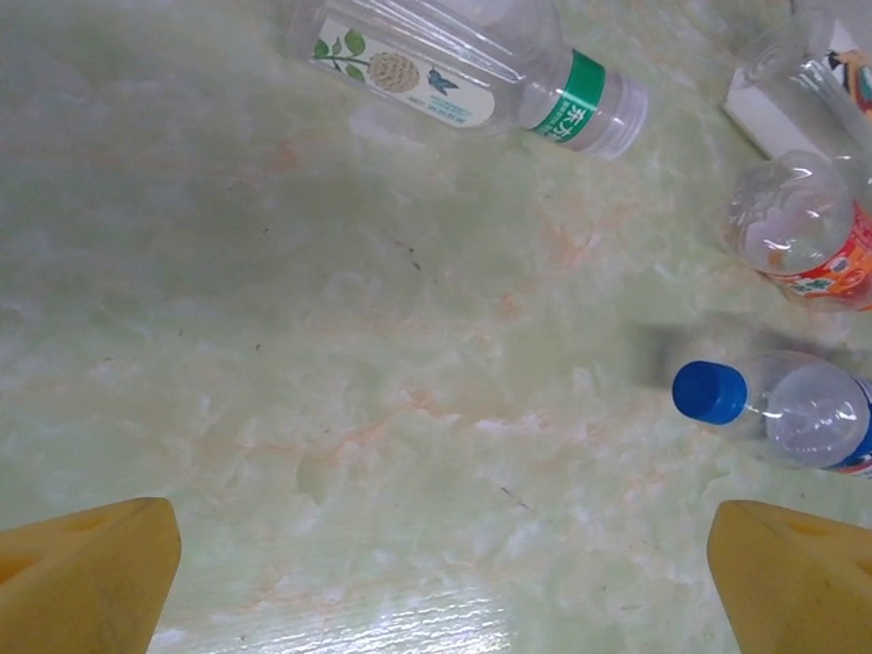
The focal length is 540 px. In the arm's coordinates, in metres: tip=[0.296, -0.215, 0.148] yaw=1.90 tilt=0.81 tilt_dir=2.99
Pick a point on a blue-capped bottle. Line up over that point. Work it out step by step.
Blue-capped bottle: pixel (792, 408)
Where the gripper would land: (299, 454)
Error right in the image ≈ 0.234 m
Error up in the image ≈ 0.024 m
Image right, in the arm's axes = (cos(yaw), sin(yaw)) = (cos(1.90), sin(1.90)) = (-0.323, 0.946)
Image up, in the arm's axes = (-sin(yaw), cos(yaw)) = (-0.946, -0.323)
Move = error right × image right + error up × image up = 0.234 × (-0.323, 0.946) + 0.024 × (-0.946, -0.323) = (-0.098, 0.214) m
Target = tip + move = (0.296, -0.215) + (-0.098, 0.214) = (0.198, -0.001) m
Distance to move = √((-0.098)² + 0.214²) = 0.235 m
Lined up already (within 0.02 m)? 0.235 ≥ 0.02, so no
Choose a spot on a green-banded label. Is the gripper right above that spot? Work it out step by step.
Green-banded label: pixel (570, 115)
Where the gripper would land: (299, 454)
Error right in the image ≈ 0.102 m
Error up in the image ≈ 0.150 m
Image right, in the arm's axes = (cos(yaw), sin(yaw)) = (cos(1.90), sin(1.90)) = (-0.323, 0.946)
Image up, in the arm's axes = (-sin(yaw), cos(yaw)) = (-0.946, -0.323)
Move = error right × image right + error up × image up = 0.102 × (-0.323, 0.946) + 0.150 × (-0.946, -0.323) = (-0.175, 0.048) m
Target = tip + move = (0.296, -0.215) + (-0.175, 0.048) = (0.121, -0.167) m
Distance to move = √((-0.175)² + 0.048²) = 0.181 m
Lined up (within 0.02 m)? 0.181 ≥ 0.02, so no
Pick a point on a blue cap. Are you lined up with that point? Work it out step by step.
Blue cap: pixel (710, 391)
Where the gripper would land: (299, 454)
Error right in the image ≈ 0.186 m
Error up in the image ≈ 0.031 m
Image right, in the arm's axes = (cos(yaw), sin(yaw)) = (cos(1.90), sin(1.90)) = (-0.323, 0.946)
Image up, in the arm's axes = (-sin(yaw), cos(yaw)) = (-0.946, -0.323)
Move = error right × image right + error up × image up = 0.186 × (-0.323, 0.946) + 0.031 × (-0.946, -0.323) = (-0.089, 0.166) m
Target = tip + move = (0.296, -0.215) + (-0.089, 0.166) = (0.207, -0.049) m
Distance to move = √((-0.089)² + 0.166²) = 0.188 m
Lined up (within 0.02 m)? 0.188 ≥ 0.02, so no
